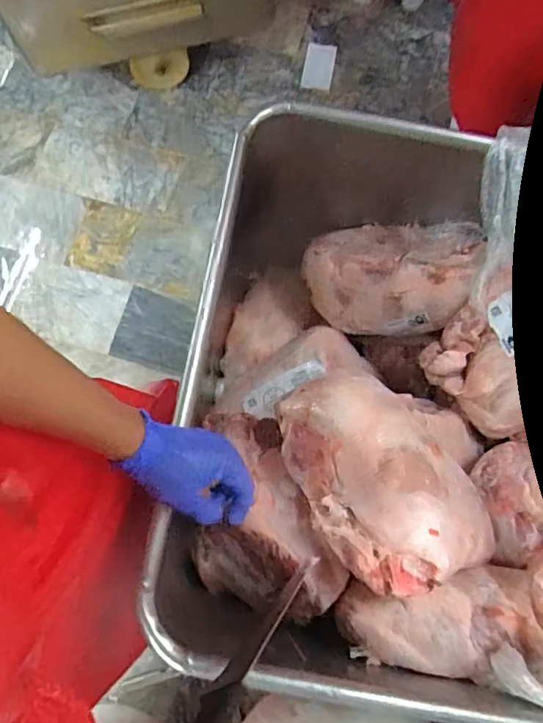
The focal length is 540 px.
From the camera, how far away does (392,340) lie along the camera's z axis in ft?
3.23

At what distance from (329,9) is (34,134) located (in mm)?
918

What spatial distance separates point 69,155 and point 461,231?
3.744 feet

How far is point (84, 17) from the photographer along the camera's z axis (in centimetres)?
120.3

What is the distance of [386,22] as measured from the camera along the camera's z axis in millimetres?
1588

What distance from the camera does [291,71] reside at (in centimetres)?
155.2

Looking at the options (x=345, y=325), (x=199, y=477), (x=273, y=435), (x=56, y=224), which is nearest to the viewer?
(x=199, y=477)

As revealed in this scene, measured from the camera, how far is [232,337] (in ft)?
3.35

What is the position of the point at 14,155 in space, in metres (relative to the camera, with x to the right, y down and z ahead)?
(-0.708, -0.567, 1.492)

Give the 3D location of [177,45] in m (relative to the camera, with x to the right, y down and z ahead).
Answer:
(-0.234, -0.785, 1.346)

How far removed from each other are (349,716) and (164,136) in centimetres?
139.6

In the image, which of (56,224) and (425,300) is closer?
(425,300)

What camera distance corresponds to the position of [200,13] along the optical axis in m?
1.23

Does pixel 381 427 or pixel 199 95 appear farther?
pixel 199 95

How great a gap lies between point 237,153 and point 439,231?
364 millimetres

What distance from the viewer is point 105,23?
48.24 inches

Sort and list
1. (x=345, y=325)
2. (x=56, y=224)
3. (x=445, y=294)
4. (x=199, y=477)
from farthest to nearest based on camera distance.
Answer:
(x=56, y=224) > (x=345, y=325) > (x=445, y=294) > (x=199, y=477)

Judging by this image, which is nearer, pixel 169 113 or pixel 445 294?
pixel 445 294

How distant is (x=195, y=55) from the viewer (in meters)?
1.51

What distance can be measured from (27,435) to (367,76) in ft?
5.04

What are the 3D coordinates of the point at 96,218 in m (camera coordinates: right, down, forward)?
(-0.467, -0.381, 1.446)

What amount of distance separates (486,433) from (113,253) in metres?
1.02

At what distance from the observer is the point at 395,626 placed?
0.62m
